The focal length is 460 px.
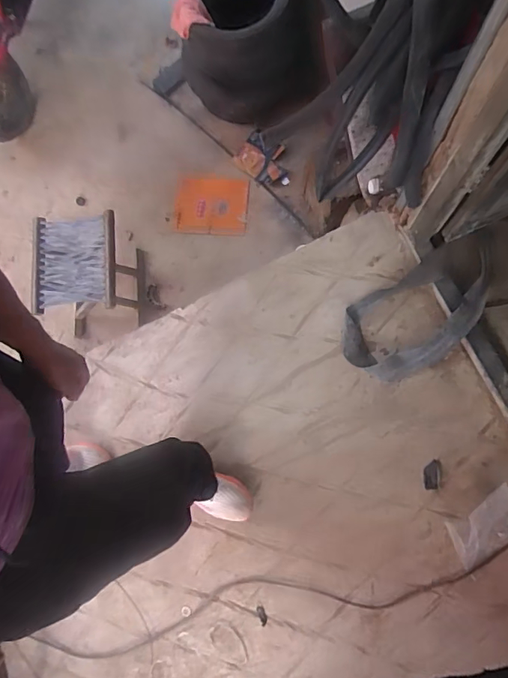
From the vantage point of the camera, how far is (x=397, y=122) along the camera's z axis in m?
0.98

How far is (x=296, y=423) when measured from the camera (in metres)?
1.24

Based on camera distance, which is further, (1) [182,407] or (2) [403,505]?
(1) [182,407]

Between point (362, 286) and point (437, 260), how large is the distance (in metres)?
0.19

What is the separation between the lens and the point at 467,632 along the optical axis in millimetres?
1053

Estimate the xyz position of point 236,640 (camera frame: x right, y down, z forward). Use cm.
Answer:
(-4.6, 79.6, 122.3)

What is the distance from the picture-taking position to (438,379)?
1.14 metres

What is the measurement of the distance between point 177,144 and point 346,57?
0.94m

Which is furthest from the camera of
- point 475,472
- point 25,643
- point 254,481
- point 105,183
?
point 105,183

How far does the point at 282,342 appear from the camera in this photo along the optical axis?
4.123ft

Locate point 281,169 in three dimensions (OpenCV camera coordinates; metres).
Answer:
(0.098, -0.607, 1.666)

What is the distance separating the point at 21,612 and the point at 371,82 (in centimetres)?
107.4

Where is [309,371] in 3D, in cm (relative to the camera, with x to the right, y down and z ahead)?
(14.8, 8.6, 122.6)

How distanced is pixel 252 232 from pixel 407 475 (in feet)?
3.14

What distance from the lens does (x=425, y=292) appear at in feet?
3.80

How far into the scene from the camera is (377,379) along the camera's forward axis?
116.6 cm

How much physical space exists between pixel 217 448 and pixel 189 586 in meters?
0.38

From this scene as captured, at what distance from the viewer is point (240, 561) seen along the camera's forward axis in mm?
1235

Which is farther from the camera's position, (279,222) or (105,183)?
(105,183)

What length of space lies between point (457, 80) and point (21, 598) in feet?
3.39

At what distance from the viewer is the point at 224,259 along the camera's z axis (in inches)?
65.60

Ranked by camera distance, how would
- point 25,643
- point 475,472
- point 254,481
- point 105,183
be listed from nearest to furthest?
point 475,472, point 254,481, point 25,643, point 105,183
